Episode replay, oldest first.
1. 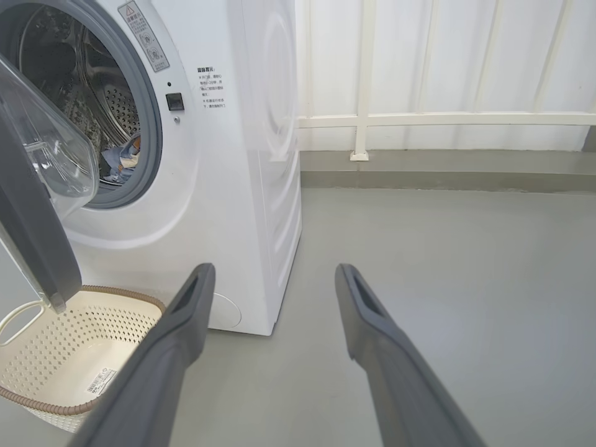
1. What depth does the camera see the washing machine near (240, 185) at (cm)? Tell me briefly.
Approximately 40.5 centimetres.
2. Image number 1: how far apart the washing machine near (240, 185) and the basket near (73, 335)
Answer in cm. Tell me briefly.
About 47.8 centimetres apart.
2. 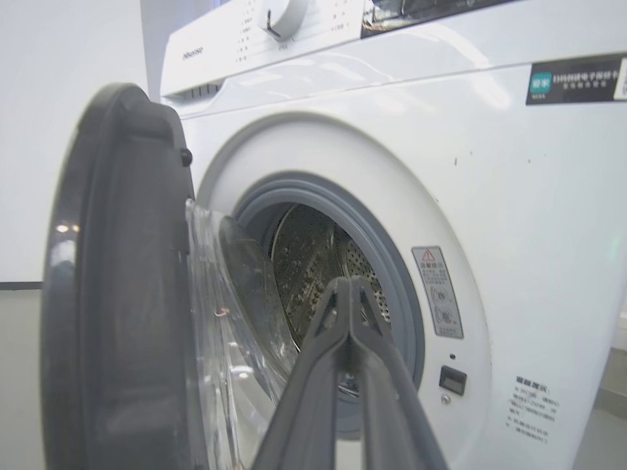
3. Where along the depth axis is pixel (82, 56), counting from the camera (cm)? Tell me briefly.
About 132.7 centimetres.
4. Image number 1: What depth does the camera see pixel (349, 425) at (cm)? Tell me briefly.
Roughly 45.1 centimetres.
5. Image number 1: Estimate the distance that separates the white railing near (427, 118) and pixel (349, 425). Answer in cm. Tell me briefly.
Close to 95.5 centimetres.
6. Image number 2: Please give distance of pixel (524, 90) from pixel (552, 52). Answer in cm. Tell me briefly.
I get 2.2 centimetres.
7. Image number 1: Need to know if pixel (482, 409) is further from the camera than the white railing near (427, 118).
No
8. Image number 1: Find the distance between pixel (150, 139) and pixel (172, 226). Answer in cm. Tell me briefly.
Somewhere around 13.4 centimetres.
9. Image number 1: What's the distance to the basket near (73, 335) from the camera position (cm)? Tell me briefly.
Around 55.8 centimetres.
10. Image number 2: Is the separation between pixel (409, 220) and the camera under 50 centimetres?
Yes
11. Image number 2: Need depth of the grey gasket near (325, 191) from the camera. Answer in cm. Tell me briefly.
About 30.6 centimetres from the camera.
